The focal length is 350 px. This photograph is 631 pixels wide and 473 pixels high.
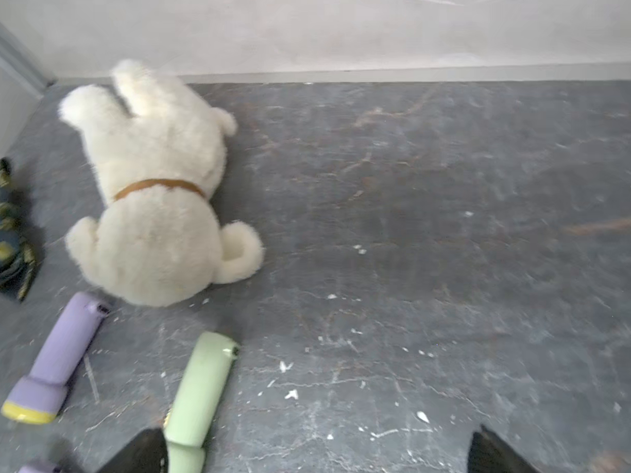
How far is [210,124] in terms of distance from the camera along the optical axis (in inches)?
15.14

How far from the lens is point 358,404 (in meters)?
0.284

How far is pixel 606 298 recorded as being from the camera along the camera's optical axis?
267 millimetres

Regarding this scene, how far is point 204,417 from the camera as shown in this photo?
29.3cm

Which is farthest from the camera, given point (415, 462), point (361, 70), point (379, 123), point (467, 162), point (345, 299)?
point (361, 70)

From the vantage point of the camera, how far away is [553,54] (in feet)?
1.227

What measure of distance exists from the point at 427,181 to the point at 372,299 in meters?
0.128

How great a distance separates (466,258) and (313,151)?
204 millimetres

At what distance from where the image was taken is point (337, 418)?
28.4 centimetres

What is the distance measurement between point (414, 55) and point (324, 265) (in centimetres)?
27.2

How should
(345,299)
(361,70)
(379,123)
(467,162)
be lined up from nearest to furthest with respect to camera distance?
(345,299) → (467,162) → (379,123) → (361,70)

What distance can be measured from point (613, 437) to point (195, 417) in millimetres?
314

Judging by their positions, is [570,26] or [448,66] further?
[448,66]

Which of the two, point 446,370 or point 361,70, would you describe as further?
point 361,70

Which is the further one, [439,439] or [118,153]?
[118,153]

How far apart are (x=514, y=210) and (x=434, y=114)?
135 millimetres

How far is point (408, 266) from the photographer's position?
1.055 feet

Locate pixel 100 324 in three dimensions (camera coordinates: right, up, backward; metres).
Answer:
(-0.241, -0.093, -0.392)

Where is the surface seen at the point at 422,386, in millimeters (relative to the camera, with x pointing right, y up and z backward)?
(88, -115, -277)

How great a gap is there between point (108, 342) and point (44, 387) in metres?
0.064

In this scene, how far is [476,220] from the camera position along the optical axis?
322 mm

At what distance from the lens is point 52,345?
0.355 metres

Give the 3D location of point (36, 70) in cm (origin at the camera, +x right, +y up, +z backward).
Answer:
(-51.7, 28.6, -66.2)
